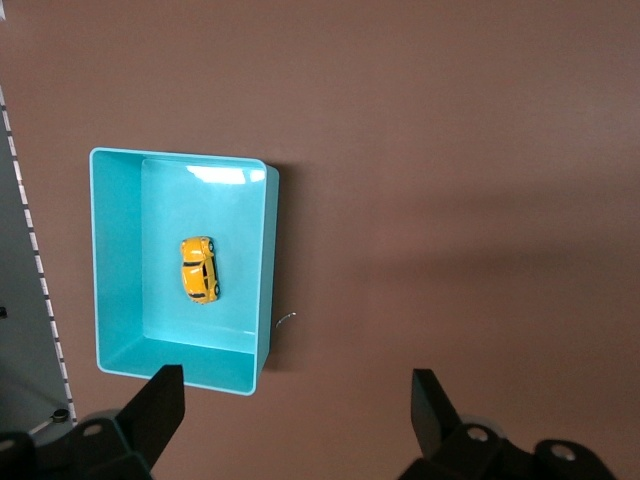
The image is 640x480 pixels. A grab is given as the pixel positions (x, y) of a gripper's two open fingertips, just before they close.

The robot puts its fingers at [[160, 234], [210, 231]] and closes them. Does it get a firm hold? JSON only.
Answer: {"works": false, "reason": "slips"}

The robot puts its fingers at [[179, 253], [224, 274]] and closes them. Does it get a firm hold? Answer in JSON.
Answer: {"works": true}

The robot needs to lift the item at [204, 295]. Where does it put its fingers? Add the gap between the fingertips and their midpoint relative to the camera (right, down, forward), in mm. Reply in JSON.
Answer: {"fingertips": [[176, 268], [228, 264]], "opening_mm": 88, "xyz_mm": [-192, 34, 612]}

